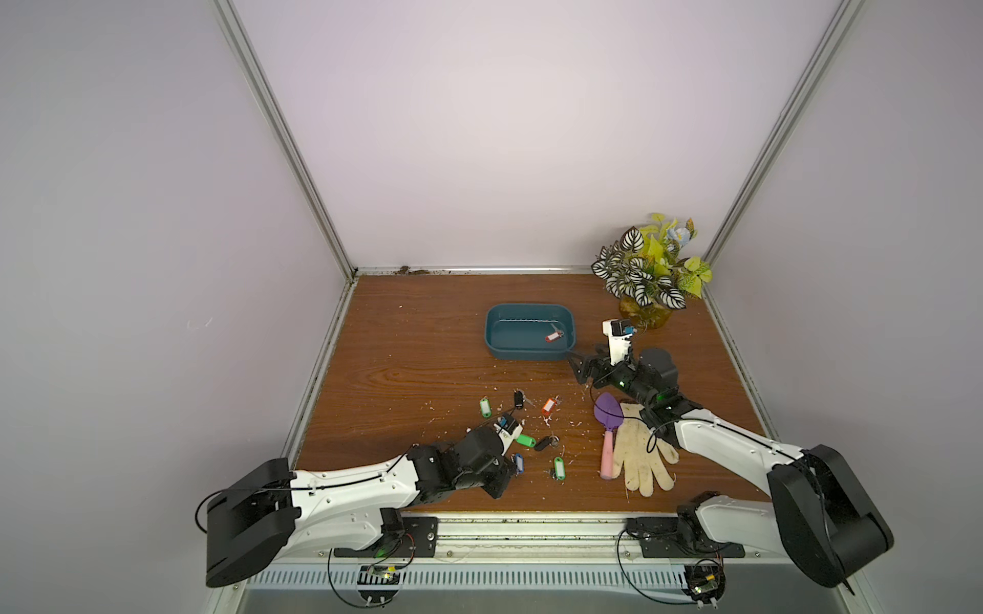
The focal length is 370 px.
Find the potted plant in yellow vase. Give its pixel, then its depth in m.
(645, 269), 0.910 m
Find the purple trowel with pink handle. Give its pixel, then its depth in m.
(609, 410), 0.908 m
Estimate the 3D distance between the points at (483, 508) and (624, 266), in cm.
64.9
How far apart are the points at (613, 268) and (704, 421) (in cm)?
45.0
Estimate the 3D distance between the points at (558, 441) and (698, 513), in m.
0.312
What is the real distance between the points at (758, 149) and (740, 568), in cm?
96.1
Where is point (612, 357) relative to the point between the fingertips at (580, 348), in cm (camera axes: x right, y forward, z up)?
4.5, -9.3, -0.8
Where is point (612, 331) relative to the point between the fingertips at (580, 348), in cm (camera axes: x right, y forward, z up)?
4.5, -9.2, 4.6
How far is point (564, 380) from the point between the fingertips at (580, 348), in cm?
17.0
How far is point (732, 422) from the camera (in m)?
0.570
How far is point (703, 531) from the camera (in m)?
0.639
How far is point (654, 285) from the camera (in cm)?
91.3
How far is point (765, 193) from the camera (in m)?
0.987
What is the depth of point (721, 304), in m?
1.201
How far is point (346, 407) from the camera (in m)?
0.939
